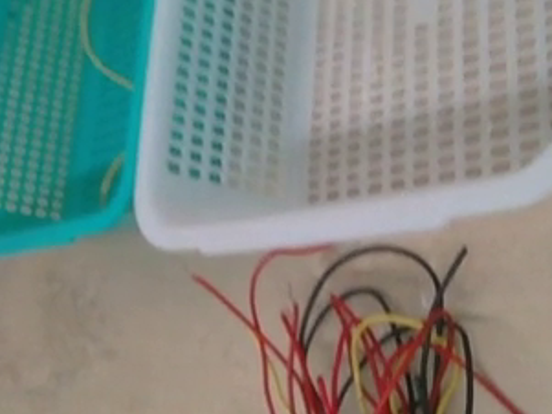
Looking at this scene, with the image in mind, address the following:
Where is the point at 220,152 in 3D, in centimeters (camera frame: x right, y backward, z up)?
(-3.4, -45.0, 3.4)

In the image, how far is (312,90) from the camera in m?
0.483

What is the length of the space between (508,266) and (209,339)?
22.2 centimetres

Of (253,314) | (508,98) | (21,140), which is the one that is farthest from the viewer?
(21,140)

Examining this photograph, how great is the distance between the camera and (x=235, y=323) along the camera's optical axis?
1.618 ft

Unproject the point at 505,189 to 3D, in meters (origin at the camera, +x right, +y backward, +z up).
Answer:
(0.084, -0.267, 0.006)

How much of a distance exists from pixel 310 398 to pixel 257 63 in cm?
21.6

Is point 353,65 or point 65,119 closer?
point 353,65

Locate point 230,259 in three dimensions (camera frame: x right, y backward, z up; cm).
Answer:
(-3.3, -51.2, -3.7)

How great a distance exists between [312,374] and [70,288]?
11.50 inches

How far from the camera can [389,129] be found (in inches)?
17.03

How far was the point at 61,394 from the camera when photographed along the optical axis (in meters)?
0.615

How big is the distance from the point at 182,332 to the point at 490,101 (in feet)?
0.896

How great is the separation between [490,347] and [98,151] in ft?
1.347

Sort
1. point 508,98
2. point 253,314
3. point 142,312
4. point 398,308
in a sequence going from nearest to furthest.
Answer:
1. point 508,98
2. point 398,308
3. point 253,314
4. point 142,312

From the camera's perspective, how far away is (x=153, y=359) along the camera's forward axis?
54.4 cm

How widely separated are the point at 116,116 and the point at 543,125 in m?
0.395

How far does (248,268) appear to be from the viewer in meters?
0.496

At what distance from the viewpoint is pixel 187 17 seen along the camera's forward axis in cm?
45.5

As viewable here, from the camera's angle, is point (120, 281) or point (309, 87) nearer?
point (309, 87)

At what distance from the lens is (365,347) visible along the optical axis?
0.405 meters

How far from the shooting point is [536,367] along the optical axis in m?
0.350
